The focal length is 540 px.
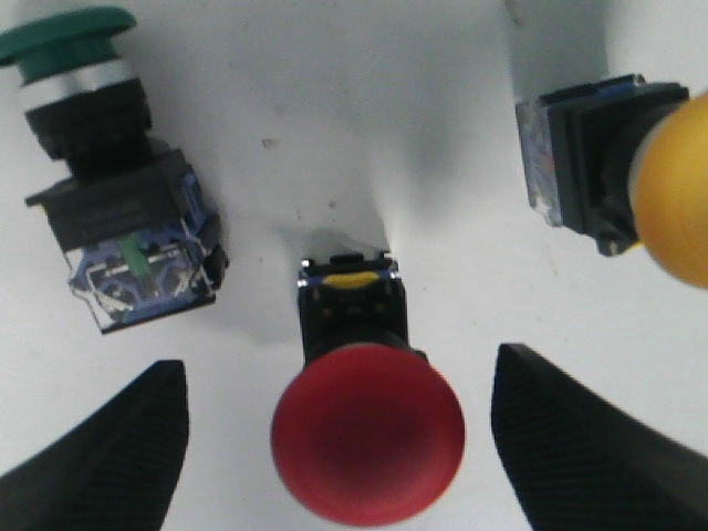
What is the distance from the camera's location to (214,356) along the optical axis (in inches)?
7.15

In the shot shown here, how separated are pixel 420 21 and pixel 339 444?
11.8cm

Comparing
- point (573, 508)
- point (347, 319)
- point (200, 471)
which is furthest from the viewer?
point (200, 471)

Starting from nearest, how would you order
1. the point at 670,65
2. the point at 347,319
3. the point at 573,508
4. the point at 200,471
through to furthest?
the point at 573,508
the point at 347,319
the point at 670,65
the point at 200,471

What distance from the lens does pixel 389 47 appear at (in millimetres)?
159

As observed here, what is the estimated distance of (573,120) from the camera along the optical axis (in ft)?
0.428

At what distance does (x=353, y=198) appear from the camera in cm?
17.0

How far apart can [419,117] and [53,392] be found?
14.9 centimetres

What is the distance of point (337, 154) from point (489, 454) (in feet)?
0.398

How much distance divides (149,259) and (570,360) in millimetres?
142

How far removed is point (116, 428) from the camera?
0.081m

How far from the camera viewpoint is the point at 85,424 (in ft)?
0.270

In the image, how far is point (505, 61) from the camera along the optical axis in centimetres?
16.1

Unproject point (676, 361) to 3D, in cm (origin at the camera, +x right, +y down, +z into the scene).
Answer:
(11.3, 4.2, 19.2)

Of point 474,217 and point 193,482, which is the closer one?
point 474,217

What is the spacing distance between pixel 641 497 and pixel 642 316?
0.141 metres

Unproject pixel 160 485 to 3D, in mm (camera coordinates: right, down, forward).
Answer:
(-34, 43, 96)

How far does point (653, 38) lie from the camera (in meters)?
0.163

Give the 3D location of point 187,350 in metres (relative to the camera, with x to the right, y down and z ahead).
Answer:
(-0.055, 0.036, 0.180)

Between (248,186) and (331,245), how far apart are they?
0.104 ft

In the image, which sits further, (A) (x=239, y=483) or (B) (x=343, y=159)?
(A) (x=239, y=483)

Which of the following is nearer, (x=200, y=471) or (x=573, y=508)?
(x=573, y=508)

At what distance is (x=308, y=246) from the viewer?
0.173 m
